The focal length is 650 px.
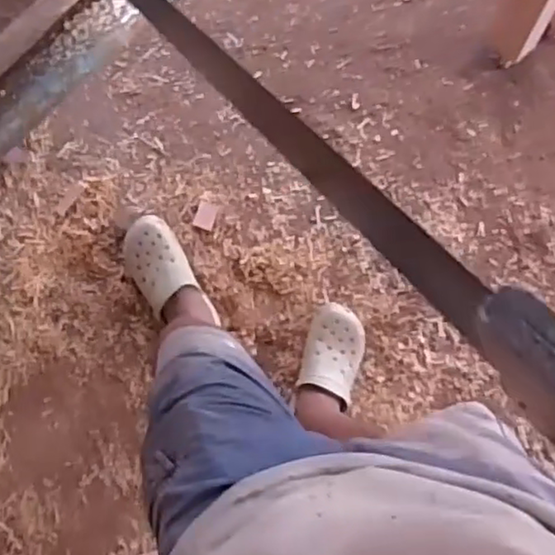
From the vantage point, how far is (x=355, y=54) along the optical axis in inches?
48.61

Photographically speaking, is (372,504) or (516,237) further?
(516,237)

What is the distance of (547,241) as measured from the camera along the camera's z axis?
131.4cm

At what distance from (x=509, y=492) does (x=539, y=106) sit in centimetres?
95.3

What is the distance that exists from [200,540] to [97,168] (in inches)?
33.22

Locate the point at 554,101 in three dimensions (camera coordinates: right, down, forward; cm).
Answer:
(52.5, -34.1, 127.5)

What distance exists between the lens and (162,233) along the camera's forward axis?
1202mm

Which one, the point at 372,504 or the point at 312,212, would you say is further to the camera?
the point at 312,212

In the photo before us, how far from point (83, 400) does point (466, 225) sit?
0.826m

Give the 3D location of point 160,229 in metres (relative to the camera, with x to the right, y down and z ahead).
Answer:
(-0.222, -0.093, 1.202)

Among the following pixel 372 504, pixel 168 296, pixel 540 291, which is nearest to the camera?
pixel 372 504

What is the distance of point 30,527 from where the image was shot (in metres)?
1.282

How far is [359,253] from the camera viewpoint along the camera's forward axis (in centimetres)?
128.7

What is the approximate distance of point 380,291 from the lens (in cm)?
130.8

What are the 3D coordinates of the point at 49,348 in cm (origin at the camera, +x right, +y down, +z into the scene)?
(-45.3, 14.1, 125.8)

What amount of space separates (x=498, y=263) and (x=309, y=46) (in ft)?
1.824

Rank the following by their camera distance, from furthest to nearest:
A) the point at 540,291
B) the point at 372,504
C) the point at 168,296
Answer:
the point at 540,291 > the point at 168,296 > the point at 372,504

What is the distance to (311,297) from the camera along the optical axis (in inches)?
51.03

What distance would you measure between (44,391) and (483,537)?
104.6 cm

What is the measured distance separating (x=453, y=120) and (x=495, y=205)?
0.182 metres

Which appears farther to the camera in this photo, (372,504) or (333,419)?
(333,419)

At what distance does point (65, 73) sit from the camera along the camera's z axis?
464mm

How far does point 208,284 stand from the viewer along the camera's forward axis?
125.8 centimetres
